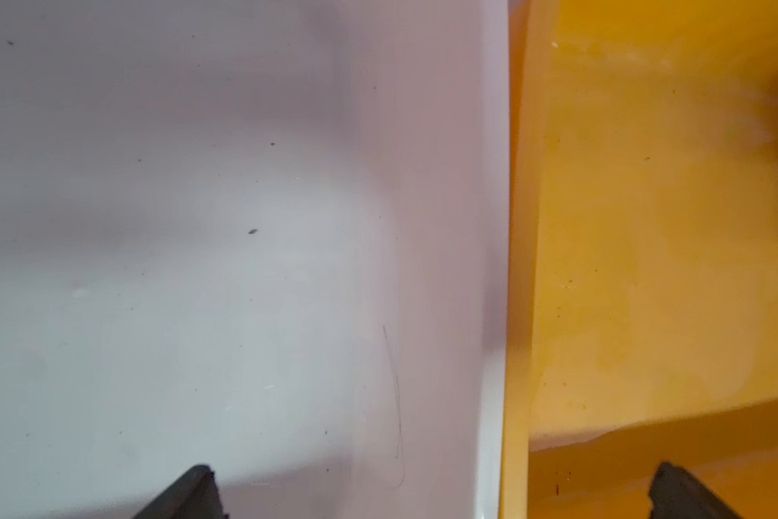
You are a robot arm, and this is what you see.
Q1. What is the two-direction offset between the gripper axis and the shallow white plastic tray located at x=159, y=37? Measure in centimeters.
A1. The gripper should go 8.9 cm to the left and 7.3 cm up.

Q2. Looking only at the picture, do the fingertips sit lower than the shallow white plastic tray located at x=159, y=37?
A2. Yes.

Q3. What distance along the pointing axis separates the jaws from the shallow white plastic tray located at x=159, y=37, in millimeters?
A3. I'd say 91 mm.

